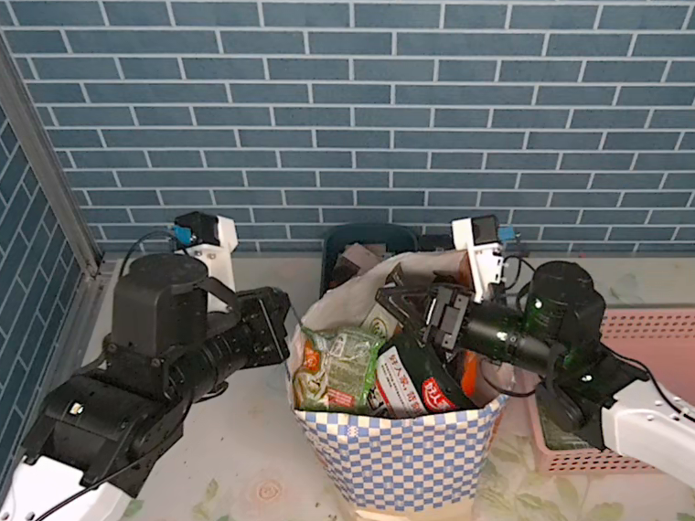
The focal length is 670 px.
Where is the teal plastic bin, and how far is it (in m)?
(366, 232), 1.209 m
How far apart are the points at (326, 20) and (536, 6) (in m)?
0.290
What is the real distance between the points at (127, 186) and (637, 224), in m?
0.908
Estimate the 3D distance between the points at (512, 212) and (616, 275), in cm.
22.3
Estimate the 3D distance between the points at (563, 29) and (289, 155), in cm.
46.2
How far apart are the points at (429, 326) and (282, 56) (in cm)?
52.7
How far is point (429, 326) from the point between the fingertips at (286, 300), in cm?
14.9
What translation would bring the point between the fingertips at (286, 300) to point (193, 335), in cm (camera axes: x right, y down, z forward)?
-4.3, 3.1, -18.7
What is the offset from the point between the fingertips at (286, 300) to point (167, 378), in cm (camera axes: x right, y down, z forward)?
-5.7, 6.2, -20.3
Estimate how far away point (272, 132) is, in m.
1.077
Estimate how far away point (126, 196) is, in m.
1.170
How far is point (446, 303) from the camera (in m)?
0.675
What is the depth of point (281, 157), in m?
1.114
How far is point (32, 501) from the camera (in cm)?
43.1
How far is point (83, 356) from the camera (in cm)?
109.9
